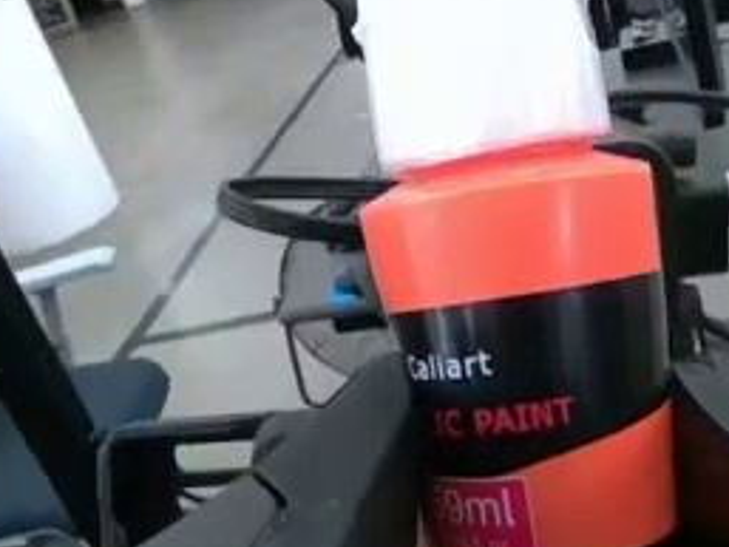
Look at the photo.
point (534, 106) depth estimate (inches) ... 3.7
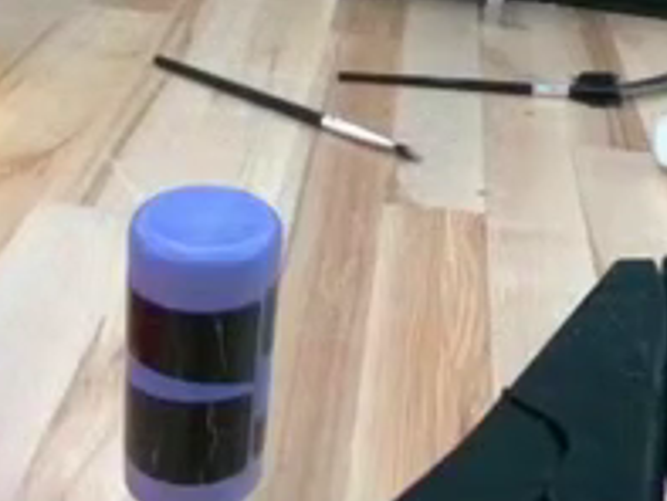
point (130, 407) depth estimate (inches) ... 10.9
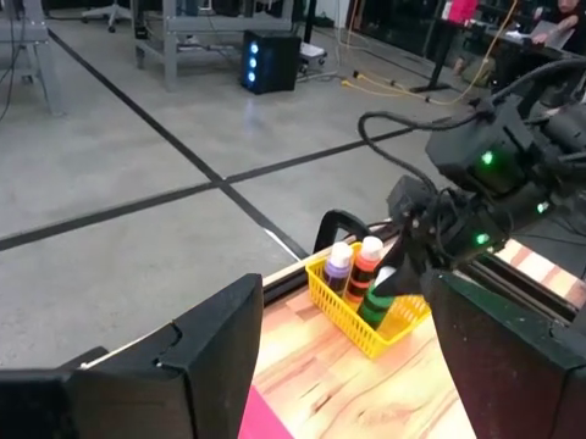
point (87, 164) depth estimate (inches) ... 91.9
